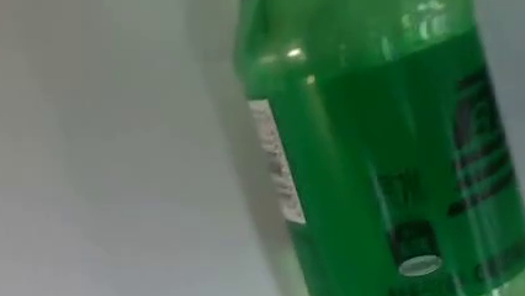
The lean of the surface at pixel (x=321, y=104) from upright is 55°.
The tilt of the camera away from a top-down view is 16°.
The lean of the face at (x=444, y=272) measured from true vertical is 82°.
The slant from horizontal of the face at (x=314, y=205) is 57°.
